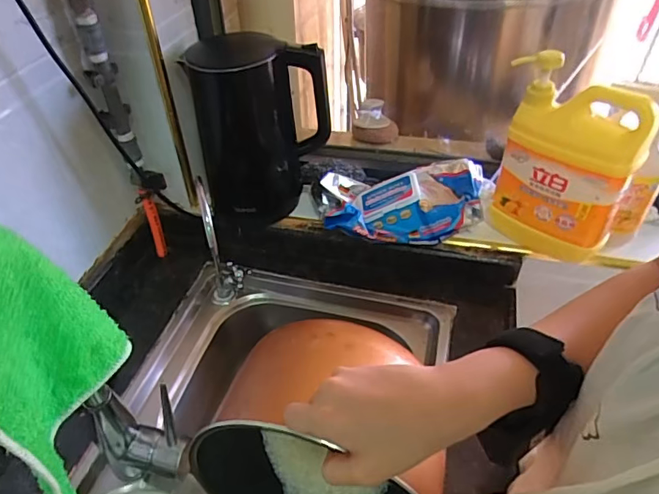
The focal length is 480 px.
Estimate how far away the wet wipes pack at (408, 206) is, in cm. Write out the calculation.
Opposite edges: (324, 227), (482, 169)
Real size ≈ 25.6 cm
Size in pixels = √((482 − 324)² + (227 − 169)²) = 168 px
Depth = focal length × real size / size in pixels = 480 × 25.6 / 168 = 73.1 cm
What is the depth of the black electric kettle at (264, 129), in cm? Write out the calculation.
Opposite edges: (252, 31), (252, 227)
Real size ≈ 30.6 cm
Size in pixels = 227 − 31 = 196 px
Depth = focal length × real size / size in pixels = 480 × 30.6 / 196 = 74.9 cm
